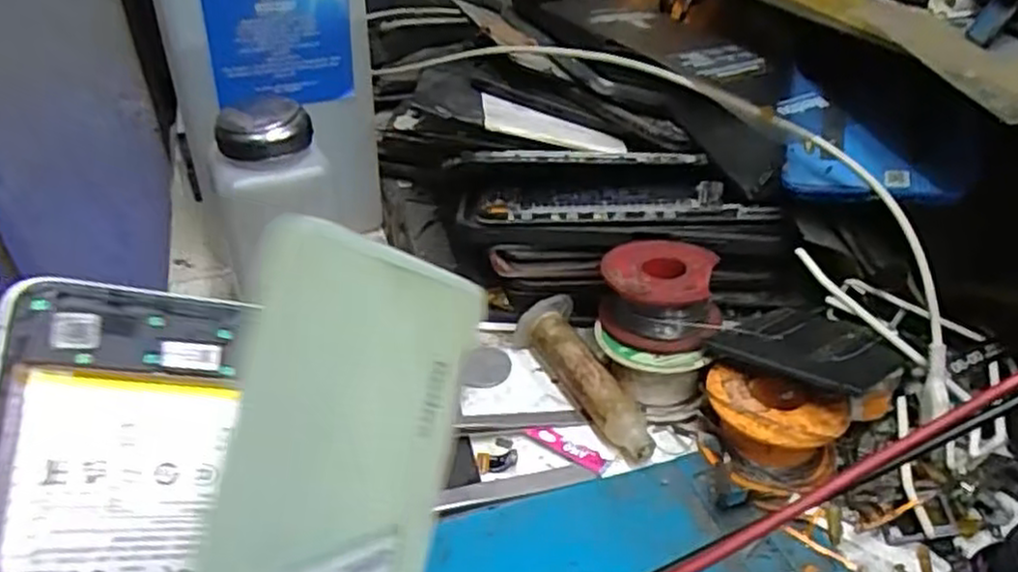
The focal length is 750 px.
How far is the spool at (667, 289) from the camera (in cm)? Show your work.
Edge pixels: (597, 318), (721, 318)
Actual size ≈ 5.4 cm
Size in the image = 721 - 597 = 124 px
Distance = focal length * actual size / size in the image = 750 * 5.4 / 124 = 32.7 cm
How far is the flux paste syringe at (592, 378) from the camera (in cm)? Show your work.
Edge pixels: (527, 310), (654, 449)
Actual size ≈ 8.2 cm
Size in the image = sqrt((654 - 527)^2 + (449 - 310)^2) = 188 px
Distance = focal length * actual size / size in the image = 750 * 8.2 / 188 = 32.7 cm
